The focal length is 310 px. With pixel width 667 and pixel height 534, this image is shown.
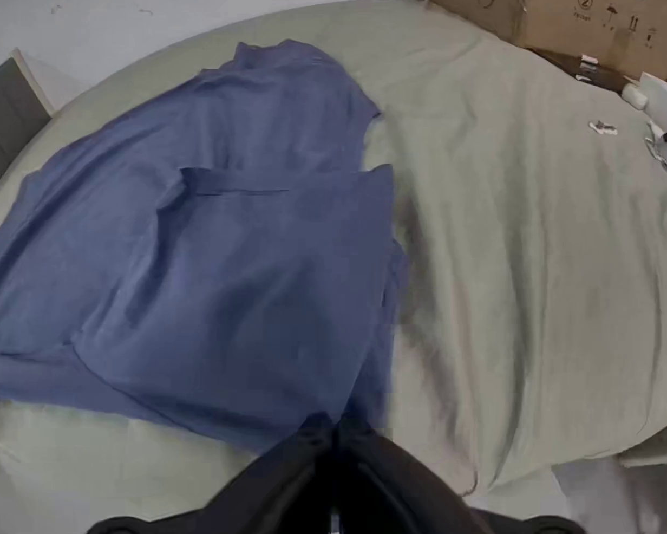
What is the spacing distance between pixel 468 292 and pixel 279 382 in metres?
0.112

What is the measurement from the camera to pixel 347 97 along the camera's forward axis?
0.976ft

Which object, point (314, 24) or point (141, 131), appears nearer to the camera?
point (141, 131)

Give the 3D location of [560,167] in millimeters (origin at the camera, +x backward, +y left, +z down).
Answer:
(-213, -196, -90)

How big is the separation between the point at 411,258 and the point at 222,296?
112mm

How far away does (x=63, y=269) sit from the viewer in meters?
0.223

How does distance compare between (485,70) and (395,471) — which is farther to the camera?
(485,70)

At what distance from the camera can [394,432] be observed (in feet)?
0.419

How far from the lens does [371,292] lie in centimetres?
15.1

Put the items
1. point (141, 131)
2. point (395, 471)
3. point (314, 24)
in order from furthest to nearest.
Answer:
point (314, 24) > point (141, 131) > point (395, 471)

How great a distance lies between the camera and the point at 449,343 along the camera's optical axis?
146 millimetres

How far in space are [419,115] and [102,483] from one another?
38.5cm

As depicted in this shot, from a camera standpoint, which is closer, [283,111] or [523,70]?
[283,111]

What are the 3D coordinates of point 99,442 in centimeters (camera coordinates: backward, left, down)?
(-13.6, 15.0, 10.8)

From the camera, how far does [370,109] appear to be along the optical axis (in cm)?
27.9

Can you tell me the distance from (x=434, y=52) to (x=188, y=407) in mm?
515

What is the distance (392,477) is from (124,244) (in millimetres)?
259

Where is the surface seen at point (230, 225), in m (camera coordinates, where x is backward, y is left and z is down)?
(-0.201, 0.070, -0.029)

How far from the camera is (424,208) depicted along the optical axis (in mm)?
198

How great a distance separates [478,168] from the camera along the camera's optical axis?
21.7 cm

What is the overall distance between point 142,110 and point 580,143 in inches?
23.96

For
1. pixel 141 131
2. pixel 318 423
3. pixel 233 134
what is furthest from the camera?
pixel 141 131

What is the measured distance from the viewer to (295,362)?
5.73 inches
